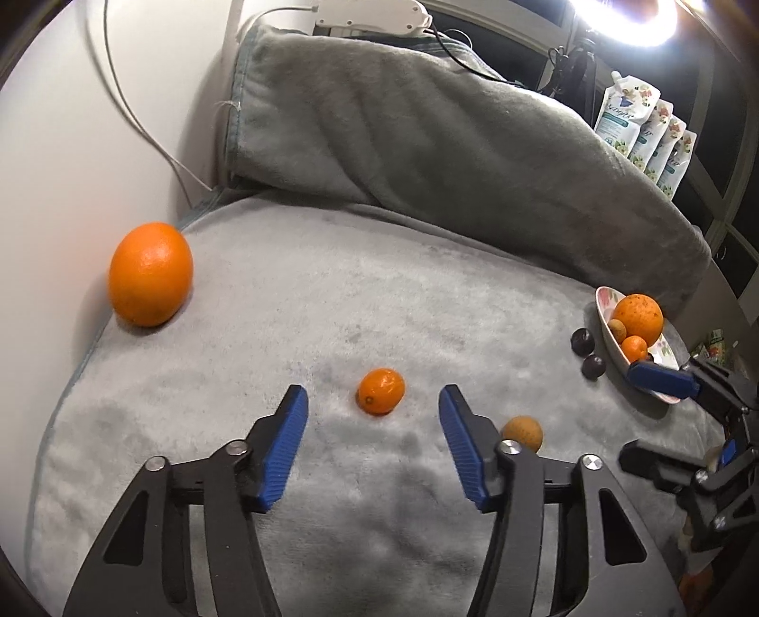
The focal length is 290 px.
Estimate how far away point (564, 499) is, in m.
0.060
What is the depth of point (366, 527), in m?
0.109
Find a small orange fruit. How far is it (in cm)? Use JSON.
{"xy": [380, 390], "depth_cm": 15.0}
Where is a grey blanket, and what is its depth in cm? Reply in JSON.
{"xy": [402, 131], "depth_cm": 24.6}
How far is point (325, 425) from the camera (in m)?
0.143
